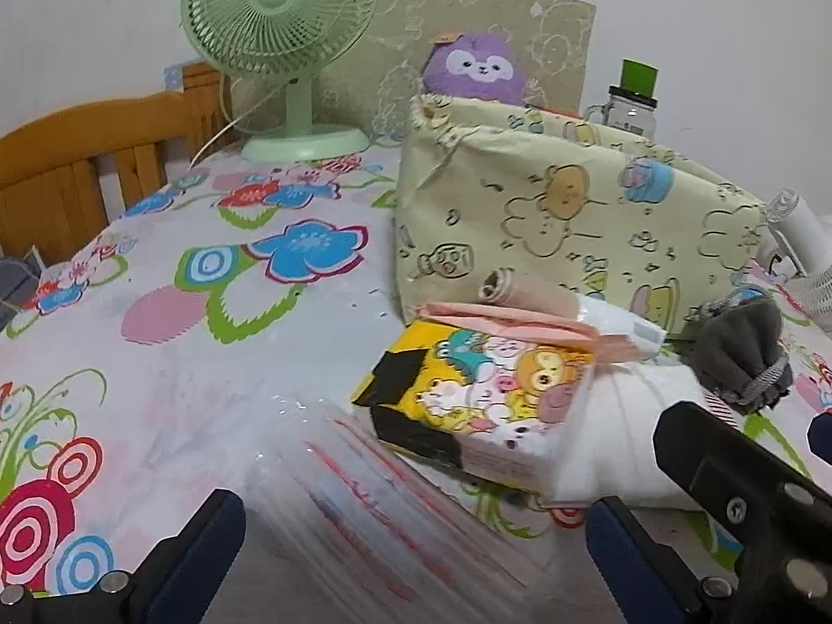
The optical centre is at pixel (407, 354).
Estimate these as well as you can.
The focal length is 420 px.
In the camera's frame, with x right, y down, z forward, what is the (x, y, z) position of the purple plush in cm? (8.7, -40.9, 44.9)
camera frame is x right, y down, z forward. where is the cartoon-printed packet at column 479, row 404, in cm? (2.1, 1.0, 13.2)
